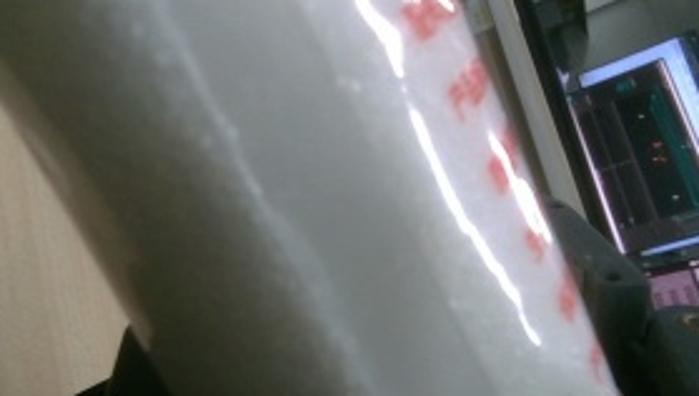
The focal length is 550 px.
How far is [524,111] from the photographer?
109.8cm

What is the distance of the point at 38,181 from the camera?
18.6 cm

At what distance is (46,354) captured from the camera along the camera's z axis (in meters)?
0.171

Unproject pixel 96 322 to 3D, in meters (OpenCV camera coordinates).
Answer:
(-0.089, 0.043, 0.191)

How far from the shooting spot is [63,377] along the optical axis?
174mm

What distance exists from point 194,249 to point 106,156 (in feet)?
0.039

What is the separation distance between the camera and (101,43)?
48 mm

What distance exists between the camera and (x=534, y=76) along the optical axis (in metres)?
1.093

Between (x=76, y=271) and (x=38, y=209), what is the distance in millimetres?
25

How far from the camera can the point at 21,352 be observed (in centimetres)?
16.5

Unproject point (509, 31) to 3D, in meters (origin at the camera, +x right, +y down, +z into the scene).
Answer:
(0.335, -0.348, 1.132)

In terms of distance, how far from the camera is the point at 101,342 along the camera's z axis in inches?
7.51

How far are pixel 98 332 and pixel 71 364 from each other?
0.59 inches
